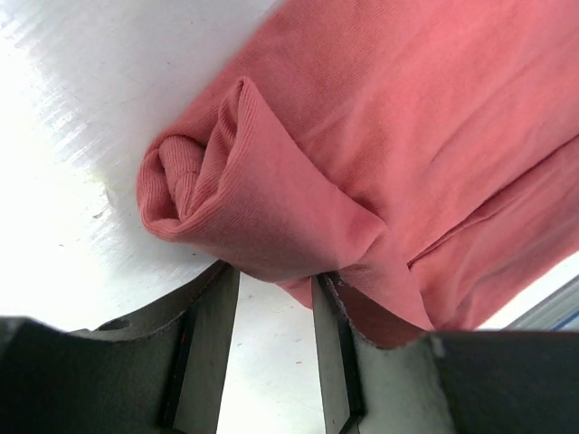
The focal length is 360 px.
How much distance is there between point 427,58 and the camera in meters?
0.12

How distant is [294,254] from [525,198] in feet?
0.49

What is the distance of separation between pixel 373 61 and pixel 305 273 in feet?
0.25

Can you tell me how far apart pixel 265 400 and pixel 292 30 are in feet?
0.72

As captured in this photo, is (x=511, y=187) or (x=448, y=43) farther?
(x=511, y=187)

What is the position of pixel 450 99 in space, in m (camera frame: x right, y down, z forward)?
(0.063, -0.047, 0.136)

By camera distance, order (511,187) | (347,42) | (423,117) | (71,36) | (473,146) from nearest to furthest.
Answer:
(71,36) < (347,42) < (423,117) < (473,146) < (511,187)

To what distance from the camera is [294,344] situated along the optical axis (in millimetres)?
207

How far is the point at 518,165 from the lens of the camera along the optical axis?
0.576ft

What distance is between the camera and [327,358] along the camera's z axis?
0.287 feet

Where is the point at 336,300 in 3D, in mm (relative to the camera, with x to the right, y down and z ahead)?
(13, 21, 93)

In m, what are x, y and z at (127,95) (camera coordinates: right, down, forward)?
(-0.046, -0.036, 0.101)

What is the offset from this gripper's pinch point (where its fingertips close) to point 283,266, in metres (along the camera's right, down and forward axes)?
(0.004, -0.002, -0.028)

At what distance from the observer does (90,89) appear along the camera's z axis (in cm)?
9.7

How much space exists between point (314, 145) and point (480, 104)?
0.07 metres

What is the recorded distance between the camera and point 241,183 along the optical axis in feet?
0.31

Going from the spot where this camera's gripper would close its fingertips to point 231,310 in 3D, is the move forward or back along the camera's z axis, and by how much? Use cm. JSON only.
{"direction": "back", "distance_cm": 2.0}

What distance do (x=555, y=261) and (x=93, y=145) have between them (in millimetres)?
278

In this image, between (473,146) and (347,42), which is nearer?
(347,42)

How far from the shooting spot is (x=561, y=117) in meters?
0.17

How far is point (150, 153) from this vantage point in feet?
0.36

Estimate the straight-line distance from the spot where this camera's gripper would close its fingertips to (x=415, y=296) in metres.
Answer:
0.08

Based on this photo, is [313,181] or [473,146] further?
[473,146]

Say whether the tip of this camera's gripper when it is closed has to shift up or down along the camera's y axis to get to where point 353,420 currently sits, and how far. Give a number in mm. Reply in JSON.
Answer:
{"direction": "down", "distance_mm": 20}

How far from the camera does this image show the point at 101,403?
4.9 centimetres

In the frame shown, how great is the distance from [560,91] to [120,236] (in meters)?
0.19

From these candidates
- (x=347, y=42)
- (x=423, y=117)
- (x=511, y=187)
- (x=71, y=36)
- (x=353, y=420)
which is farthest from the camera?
(x=511, y=187)
